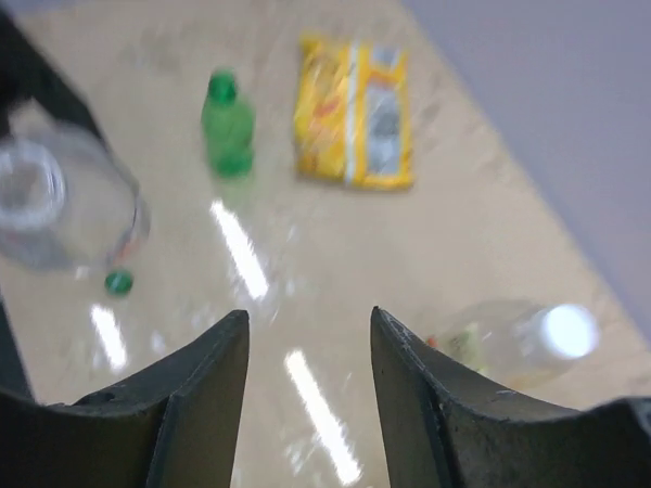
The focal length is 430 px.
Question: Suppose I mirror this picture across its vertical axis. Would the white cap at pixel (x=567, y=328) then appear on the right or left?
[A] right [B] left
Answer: [B]

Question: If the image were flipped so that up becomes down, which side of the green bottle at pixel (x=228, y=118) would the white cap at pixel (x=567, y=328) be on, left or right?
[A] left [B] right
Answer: [B]

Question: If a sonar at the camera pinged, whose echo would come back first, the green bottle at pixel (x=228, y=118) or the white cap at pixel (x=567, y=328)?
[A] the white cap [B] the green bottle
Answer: [A]

